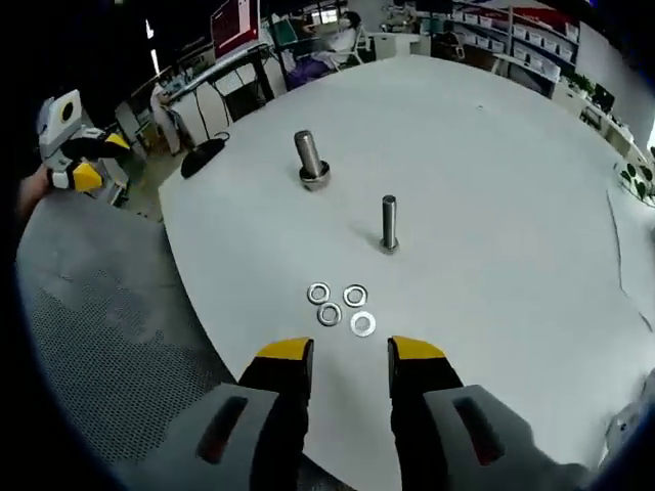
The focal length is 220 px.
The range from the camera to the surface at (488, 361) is 4.6 inches.
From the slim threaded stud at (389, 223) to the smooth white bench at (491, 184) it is 6.3 inches.
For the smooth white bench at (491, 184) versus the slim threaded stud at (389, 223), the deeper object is the smooth white bench.
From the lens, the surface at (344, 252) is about 7.5 inches away.
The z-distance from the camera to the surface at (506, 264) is 6.1 inches.
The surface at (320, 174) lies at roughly 9.0 inches from the camera.
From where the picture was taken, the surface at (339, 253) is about 7.5 inches away.
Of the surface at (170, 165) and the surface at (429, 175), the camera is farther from the surface at (170, 165).
